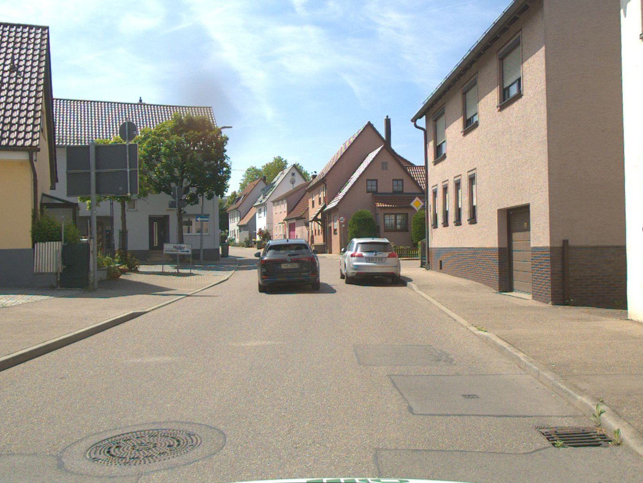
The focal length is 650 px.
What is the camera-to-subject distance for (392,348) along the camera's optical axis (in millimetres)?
8938

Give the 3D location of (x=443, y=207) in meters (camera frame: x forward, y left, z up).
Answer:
(24.18, -4.56, 1.20)

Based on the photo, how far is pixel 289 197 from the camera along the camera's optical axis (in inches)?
3053

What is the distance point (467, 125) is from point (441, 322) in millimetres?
11031

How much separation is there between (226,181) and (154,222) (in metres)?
5.65

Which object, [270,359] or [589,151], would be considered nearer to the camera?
[270,359]

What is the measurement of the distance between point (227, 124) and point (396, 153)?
21.4 meters

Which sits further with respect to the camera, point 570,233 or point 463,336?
point 570,233

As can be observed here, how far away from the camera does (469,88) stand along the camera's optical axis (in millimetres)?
20554

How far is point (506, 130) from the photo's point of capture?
16.9m

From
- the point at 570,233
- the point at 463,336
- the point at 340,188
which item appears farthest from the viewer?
the point at 340,188

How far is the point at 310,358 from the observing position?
8217 mm

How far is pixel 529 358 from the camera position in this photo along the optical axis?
769cm

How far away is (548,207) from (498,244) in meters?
3.67

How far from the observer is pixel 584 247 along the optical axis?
1409 cm

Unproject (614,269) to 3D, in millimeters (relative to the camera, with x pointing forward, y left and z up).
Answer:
(14110, -6374, -590)

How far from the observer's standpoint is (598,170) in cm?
1417

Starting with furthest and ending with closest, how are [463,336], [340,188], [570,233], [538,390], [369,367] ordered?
[340,188]
[570,233]
[463,336]
[369,367]
[538,390]

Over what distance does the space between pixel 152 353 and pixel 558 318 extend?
688 cm

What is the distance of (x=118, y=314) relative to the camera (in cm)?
1298

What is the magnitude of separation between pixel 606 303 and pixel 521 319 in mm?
3472

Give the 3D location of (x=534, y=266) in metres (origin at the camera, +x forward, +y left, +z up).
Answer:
(15.19, -4.98, -0.56)

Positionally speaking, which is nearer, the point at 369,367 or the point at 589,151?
the point at 369,367
